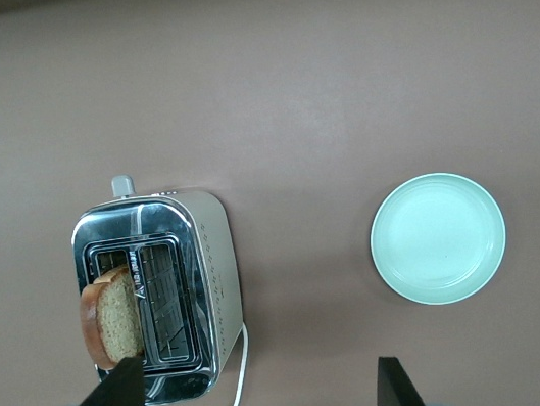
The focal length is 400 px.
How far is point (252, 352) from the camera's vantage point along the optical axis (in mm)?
642

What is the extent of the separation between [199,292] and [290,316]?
224 mm

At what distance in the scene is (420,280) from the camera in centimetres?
59.8

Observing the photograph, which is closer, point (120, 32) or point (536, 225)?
point (536, 225)

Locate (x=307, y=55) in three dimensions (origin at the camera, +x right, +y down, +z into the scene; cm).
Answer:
(5.7, -22.0, 59.6)

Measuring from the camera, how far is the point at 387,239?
0.598m

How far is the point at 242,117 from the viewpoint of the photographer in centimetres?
61.4

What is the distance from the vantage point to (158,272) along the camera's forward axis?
474 mm

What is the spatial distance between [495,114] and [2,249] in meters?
0.816

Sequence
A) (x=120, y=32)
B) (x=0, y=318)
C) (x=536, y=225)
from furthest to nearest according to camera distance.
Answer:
(x=0, y=318) → (x=120, y=32) → (x=536, y=225)

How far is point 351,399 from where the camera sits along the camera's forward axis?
2.071 feet

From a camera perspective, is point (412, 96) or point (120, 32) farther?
point (120, 32)

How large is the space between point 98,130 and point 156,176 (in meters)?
0.118

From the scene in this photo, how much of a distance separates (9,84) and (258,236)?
0.465m

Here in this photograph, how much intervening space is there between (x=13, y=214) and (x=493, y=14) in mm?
809

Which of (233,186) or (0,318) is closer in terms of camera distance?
(233,186)

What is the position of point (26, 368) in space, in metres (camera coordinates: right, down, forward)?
(-0.422, 0.286, 0.690)

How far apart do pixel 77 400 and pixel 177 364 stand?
35.0 centimetres

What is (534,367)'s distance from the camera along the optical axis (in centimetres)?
59.5

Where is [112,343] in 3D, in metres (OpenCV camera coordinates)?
(-0.173, 0.154, 0.436)

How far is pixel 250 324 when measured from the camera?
639 mm

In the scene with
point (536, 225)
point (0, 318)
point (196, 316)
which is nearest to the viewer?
point (196, 316)

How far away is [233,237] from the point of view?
2.066 feet
